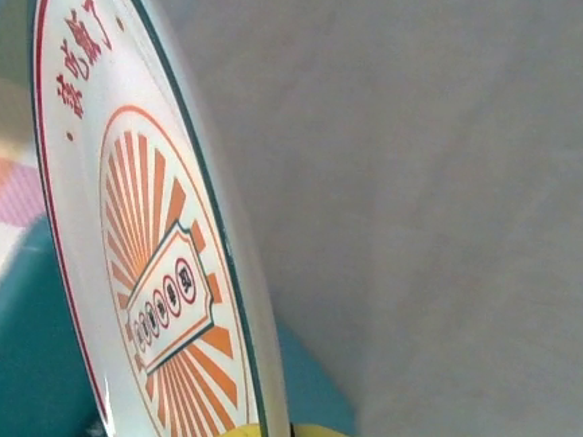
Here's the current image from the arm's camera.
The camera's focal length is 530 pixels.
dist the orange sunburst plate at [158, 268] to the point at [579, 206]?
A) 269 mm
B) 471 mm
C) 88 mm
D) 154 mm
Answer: A) 269 mm
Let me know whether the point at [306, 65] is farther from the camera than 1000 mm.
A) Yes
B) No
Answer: B) No
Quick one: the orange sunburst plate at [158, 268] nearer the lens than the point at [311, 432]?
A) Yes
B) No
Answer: B) No
